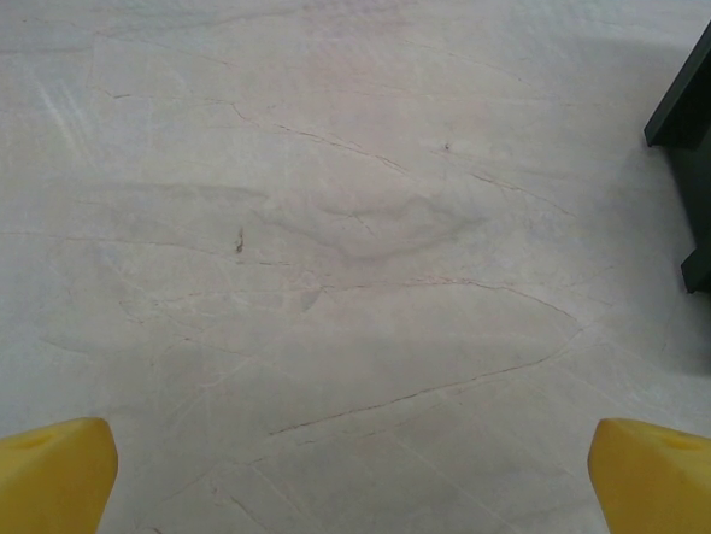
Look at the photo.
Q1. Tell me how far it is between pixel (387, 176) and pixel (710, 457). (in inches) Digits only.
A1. 6.8

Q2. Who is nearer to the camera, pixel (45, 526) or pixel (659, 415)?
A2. pixel (45, 526)

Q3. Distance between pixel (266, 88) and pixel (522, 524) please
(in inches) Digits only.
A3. 9.5

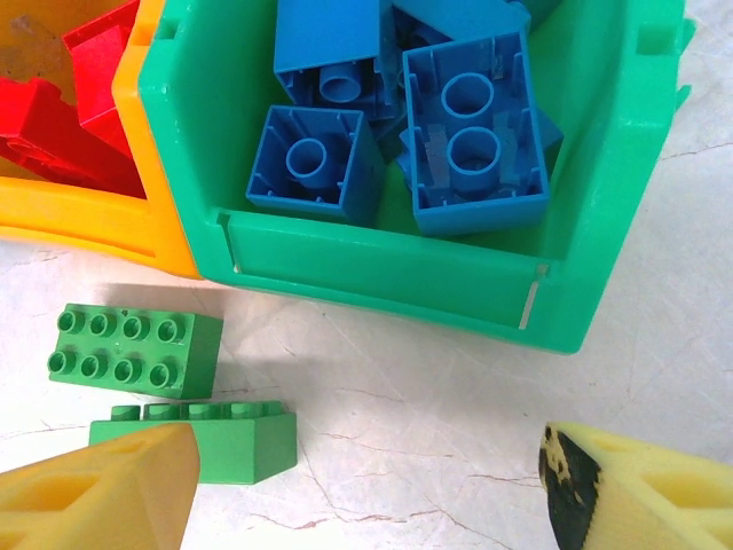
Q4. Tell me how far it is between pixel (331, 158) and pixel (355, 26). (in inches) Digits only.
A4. 1.5

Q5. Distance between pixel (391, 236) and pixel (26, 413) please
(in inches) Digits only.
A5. 7.5

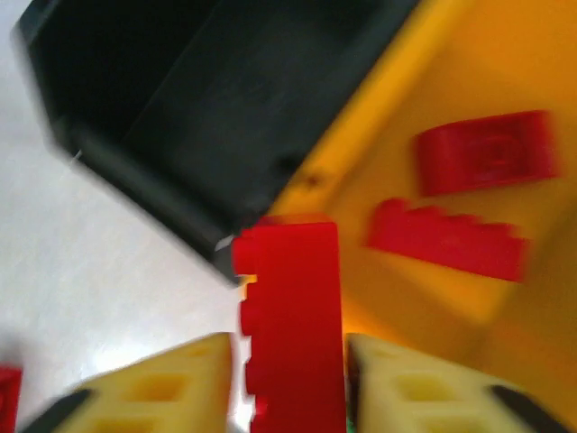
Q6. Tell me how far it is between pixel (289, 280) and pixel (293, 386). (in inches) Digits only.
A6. 0.9

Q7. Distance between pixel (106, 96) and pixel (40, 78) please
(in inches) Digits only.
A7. 1.4

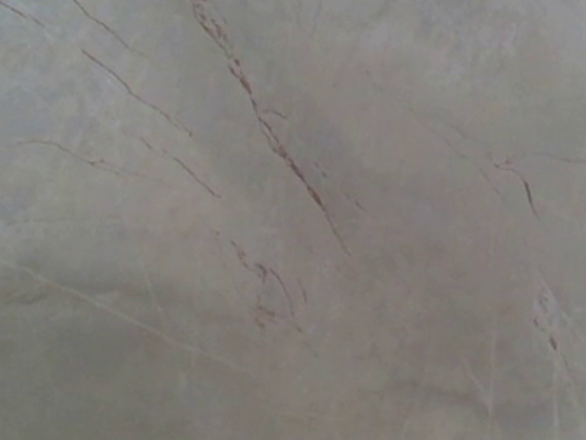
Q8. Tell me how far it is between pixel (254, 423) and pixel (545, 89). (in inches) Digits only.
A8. 3.1

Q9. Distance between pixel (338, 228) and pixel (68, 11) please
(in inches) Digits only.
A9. 2.0

